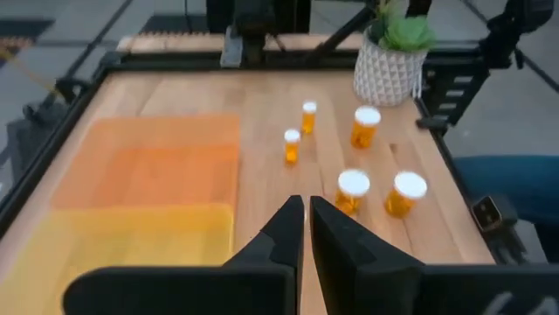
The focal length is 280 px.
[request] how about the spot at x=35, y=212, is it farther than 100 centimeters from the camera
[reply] No.
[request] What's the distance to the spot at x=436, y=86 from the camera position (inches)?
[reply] 28.7
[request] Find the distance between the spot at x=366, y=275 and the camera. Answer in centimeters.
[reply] 5.4
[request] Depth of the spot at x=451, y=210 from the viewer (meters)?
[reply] 0.447
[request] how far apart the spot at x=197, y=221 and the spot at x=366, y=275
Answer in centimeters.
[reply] 37.1
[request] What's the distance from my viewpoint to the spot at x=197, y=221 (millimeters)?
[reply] 394
